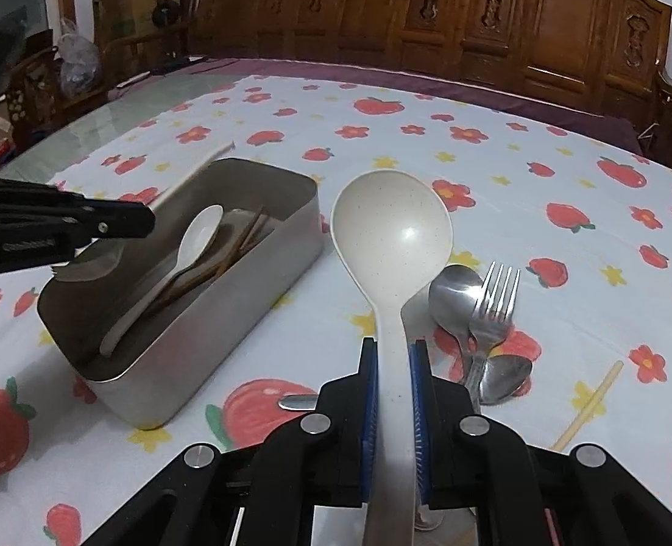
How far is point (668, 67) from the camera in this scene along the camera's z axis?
2.294 ft

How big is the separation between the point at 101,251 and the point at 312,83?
0.601m

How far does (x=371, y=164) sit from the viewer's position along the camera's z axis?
40.2 cm

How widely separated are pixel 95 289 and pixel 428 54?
1.245m

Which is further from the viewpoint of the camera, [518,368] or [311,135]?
[311,135]

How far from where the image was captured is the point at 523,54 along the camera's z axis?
3.072 feet

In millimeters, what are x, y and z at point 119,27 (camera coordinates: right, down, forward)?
(-1217, -1249, 1427)

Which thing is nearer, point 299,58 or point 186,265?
point 186,265

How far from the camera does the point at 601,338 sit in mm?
213

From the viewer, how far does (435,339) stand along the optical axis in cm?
23.0

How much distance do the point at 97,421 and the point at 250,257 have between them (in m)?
0.151

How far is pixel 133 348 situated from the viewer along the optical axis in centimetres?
23.6

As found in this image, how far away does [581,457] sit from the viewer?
58 mm

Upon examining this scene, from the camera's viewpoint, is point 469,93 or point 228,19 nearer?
point 469,93

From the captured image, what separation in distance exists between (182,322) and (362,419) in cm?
13.1

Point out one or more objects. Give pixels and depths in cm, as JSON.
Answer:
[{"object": "steel fork", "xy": [494, 306], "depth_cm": 22.9}, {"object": "speckled plastic ladle", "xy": [393, 239], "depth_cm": 15.5}]

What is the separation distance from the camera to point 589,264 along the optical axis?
0.878ft

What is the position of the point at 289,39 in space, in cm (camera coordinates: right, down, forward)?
(-23.4, -98.1, 136.9)
